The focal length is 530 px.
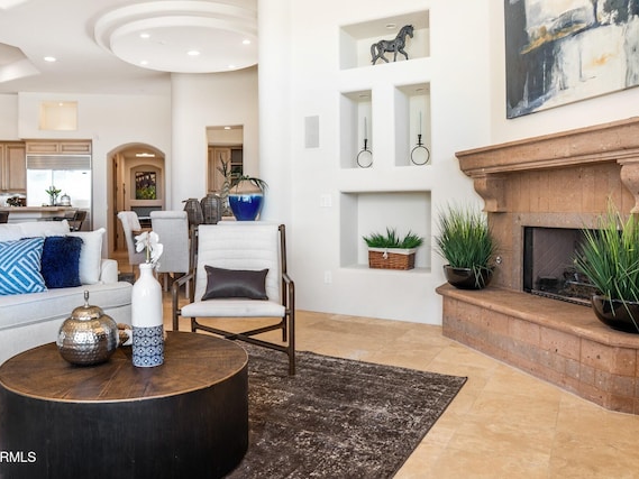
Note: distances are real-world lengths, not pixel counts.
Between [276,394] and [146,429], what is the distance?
1159 millimetres

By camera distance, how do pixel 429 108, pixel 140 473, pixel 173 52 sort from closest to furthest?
pixel 140 473
pixel 429 108
pixel 173 52

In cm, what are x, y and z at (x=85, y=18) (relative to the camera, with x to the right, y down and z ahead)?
(-268, -253, 607)

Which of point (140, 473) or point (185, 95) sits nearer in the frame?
point (140, 473)

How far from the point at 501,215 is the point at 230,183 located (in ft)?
8.62

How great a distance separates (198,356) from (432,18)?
11.8 ft

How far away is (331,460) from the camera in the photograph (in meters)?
2.08

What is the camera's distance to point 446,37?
444 centimetres

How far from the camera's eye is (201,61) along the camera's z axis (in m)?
7.09

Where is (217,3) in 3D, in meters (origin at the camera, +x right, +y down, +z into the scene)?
(-1.11, -2.57, 5.79)

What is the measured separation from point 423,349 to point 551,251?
1.16m

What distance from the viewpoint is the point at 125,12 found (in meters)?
5.82

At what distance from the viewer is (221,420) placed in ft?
6.25

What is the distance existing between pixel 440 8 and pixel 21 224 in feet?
12.1

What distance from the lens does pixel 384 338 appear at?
4.11m

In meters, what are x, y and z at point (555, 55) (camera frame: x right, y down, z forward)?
(1.53, -1.19, 3.46)

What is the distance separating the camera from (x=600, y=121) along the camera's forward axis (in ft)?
10.4

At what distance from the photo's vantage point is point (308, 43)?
16.8 feet

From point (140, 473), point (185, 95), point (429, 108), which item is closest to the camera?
point (140, 473)

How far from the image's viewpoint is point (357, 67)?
5.02 metres

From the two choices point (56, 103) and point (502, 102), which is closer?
point (502, 102)

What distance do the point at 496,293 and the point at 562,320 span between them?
0.86m

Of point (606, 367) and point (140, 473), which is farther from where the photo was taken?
point (606, 367)
